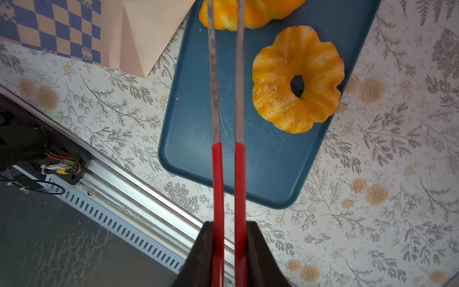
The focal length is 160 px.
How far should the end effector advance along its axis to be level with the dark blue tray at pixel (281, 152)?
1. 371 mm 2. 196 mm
2
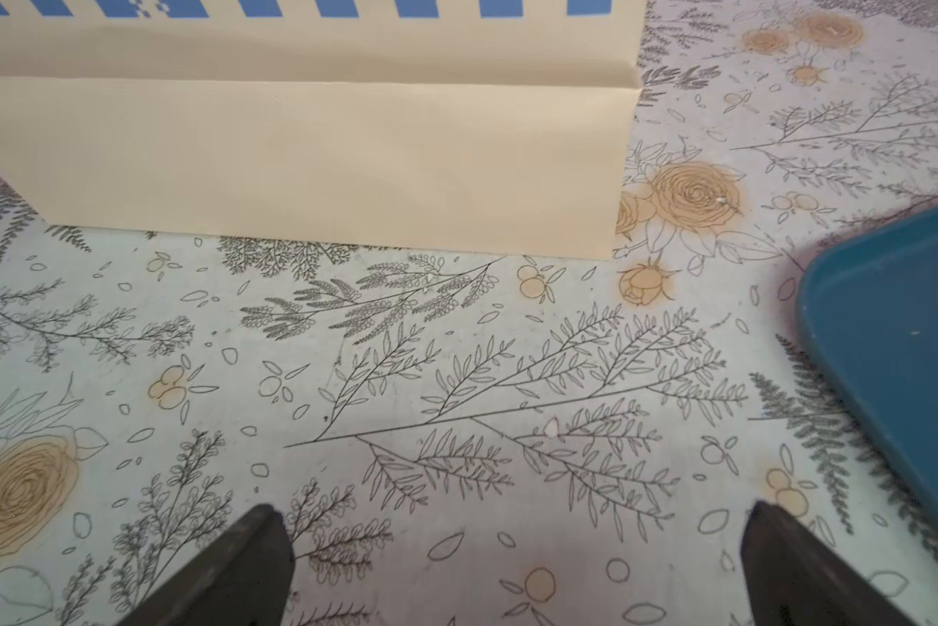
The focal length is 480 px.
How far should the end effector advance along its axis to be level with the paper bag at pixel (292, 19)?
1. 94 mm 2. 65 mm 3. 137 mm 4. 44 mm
1
